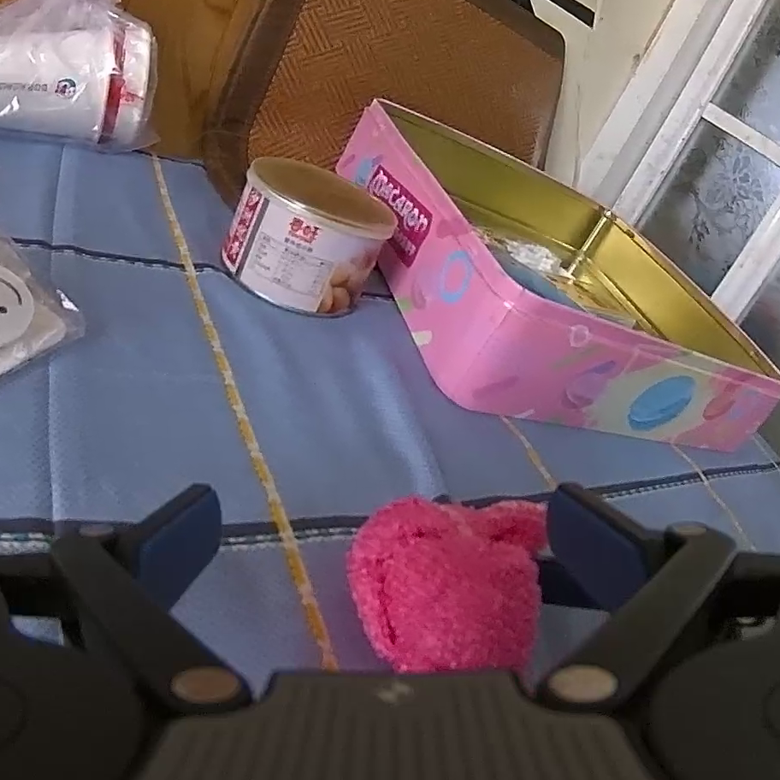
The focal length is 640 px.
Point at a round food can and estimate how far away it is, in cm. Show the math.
Position in the image: (305, 236)
Edges: (237, 205), (369, 271)
Span in the image = sqrt((369 - 237)**2 + (271 - 205)**2) = 148 px
Actual span ~ 7.5 cm
Distance from the camera = focal length * actual span / span in the image = 640 * 7.5 / 148 = 32.4 cm
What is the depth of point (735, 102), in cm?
65.6
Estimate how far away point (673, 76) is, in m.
0.68
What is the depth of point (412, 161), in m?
0.39
